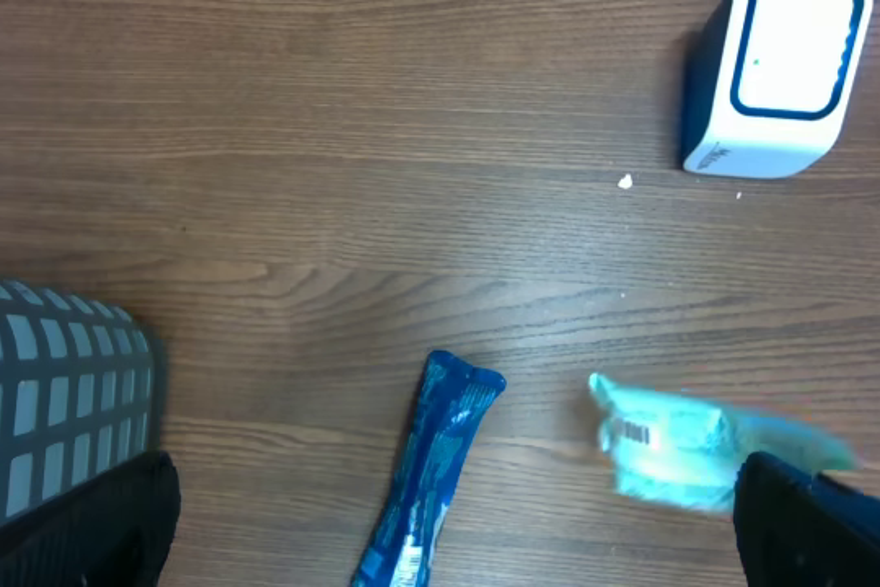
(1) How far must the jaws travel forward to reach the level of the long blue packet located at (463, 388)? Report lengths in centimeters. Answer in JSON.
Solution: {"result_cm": 23.8}
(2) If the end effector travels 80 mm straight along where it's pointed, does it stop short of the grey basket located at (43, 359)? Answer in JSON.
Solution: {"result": true}
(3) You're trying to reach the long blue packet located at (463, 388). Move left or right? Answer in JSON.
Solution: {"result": "right"}
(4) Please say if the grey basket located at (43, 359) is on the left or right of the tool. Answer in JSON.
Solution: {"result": "left"}
